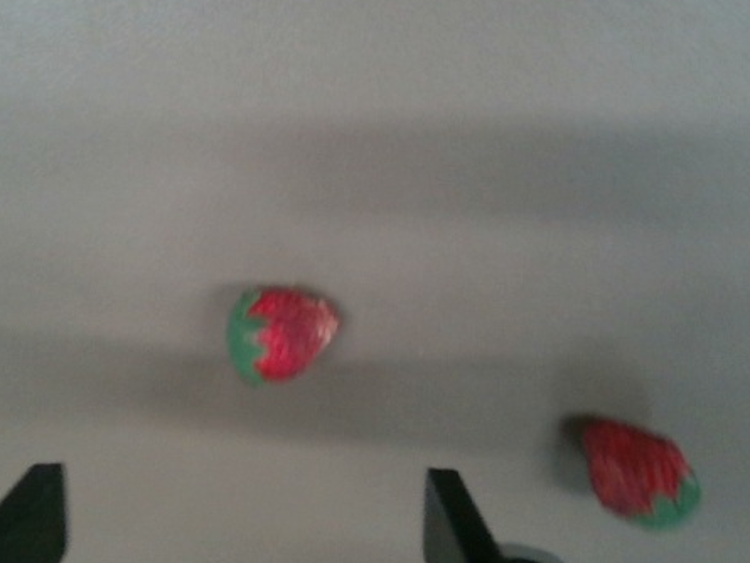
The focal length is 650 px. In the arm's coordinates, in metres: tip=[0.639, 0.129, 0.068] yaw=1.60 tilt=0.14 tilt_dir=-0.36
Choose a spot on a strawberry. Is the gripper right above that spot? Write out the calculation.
Strawberry: pixel (280, 327)
Going straight down, the gripper lands at: (267, 394)
Error right in the image ≈ 0.005 m
Error up in the image ≈ 0.023 m
Image right, in the arm's axes = (cos(yaw), sin(yaw)) = (cos(1.60), sin(1.60)) = (-0.029, 1.000)
Image up, in the arm's axes = (-sin(yaw), cos(yaw)) = (-1.000, -0.029)
Move = error right × image right + error up × image up = 0.005 × (-0.029, 1.000) + 0.023 × (-1.000, -0.029) = (-0.023, 0.004) m
Target = tip + move = (0.639, 0.129) + (-0.023, 0.004) = (0.616, 0.133) m
Distance to move = √((-0.023)² + 0.004²) = 0.023 m
Lined up (within 0.02 m)? 0.023 ≥ 0.02, so no
